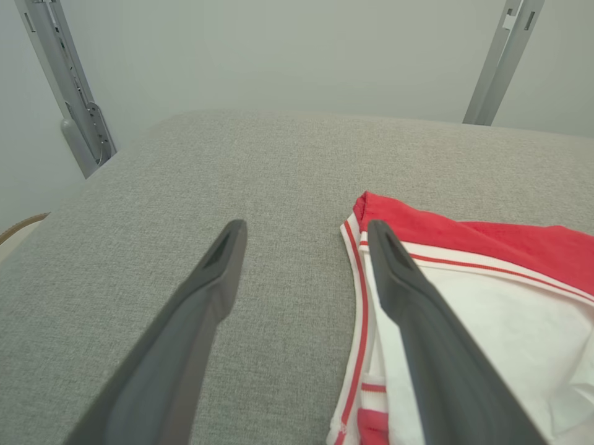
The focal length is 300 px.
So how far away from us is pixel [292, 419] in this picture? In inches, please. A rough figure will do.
I'd estimate 6 inches.

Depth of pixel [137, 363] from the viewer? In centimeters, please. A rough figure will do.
Somewhere near 6 centimeters.

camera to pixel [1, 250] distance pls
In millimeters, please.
It's about 520 millimeters away.

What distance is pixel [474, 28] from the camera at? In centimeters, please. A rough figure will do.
Depth: 61 centimeters.

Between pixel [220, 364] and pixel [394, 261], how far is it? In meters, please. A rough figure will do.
It comes to 0.14 meters.

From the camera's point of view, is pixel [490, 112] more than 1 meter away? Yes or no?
No

